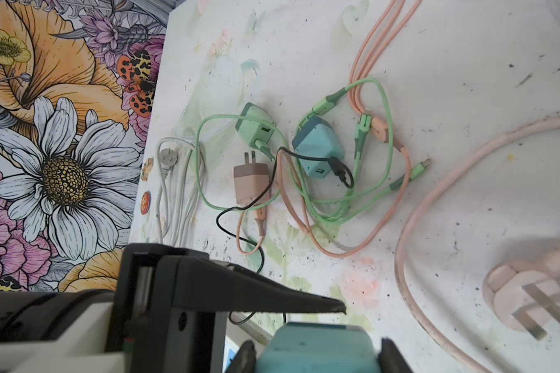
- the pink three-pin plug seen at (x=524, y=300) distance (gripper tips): 13 cm
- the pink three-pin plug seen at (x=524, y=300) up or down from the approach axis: down
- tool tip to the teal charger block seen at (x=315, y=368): 1 cm
